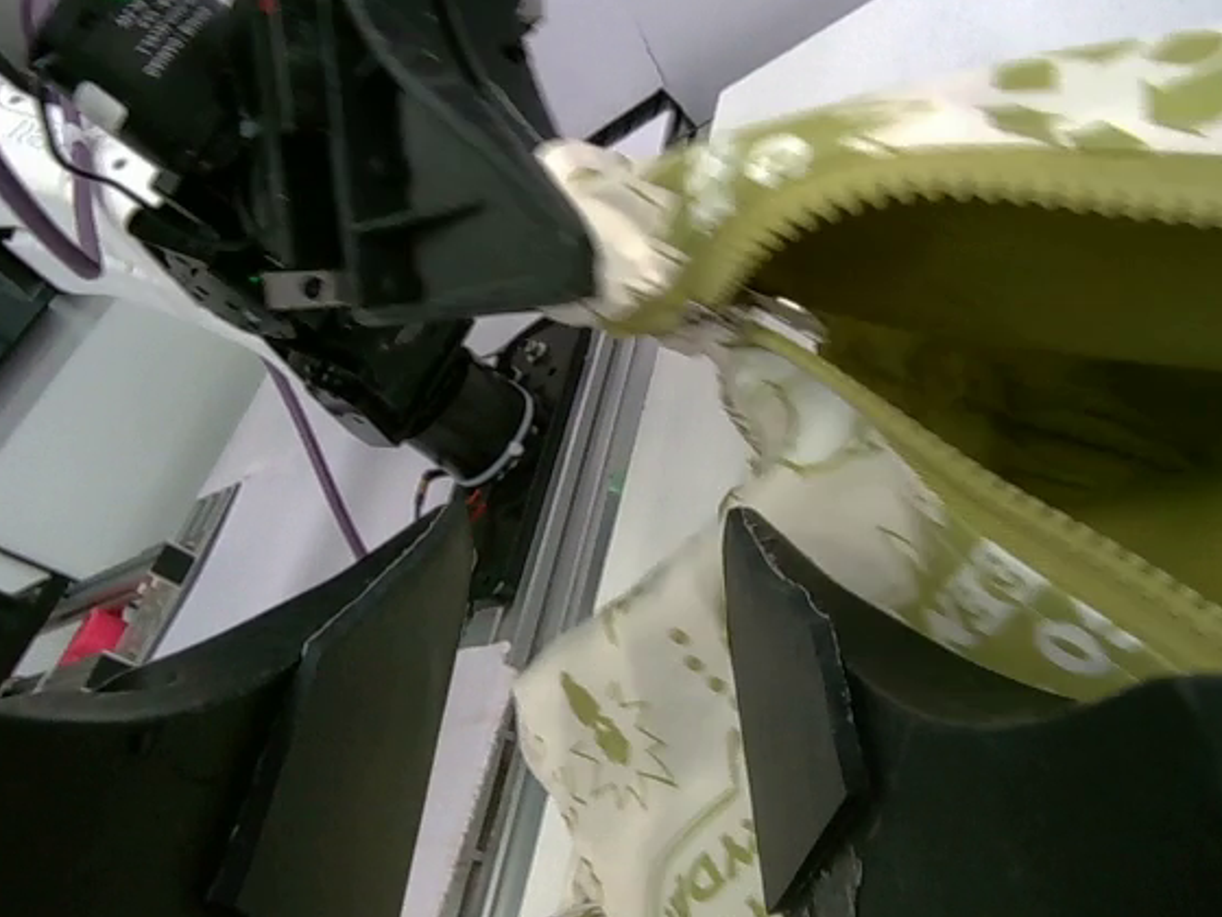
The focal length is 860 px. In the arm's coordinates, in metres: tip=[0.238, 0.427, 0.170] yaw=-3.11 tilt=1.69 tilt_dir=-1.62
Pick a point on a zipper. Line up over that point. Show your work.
Zipper: pixel (983, 180)
Where the gripper would land: (948, 820)
Offset right in the image ~ 0.079 m
Offset up in the image ~ 0.001 m
Image right, in the arm's axes = (cos(yaw), sin(yaw)) = (cos(-3.11), sin(-3.11)) = (-1.000, -0.032)
Image up, in the arm's axes = (-sin(yaw), cos(yaw)) = (0.032, -1.000)
Move = offset right * image right + offset up * image up = 0.079 * (-1.000, -0.032) + 0.001 * (0.032, -1.000) = (-0.079, -0.004) m
Target = tip + move = (0.238, 0.427) + (-0.079, -0.004) = (0.159, 0.423) m
Distance to move = sqrt((-0.079)**2 + (-0.004)**2) = 0.079 m
Lined up before the move (within 0.02 m)? 0.079 >= 0.02, so no
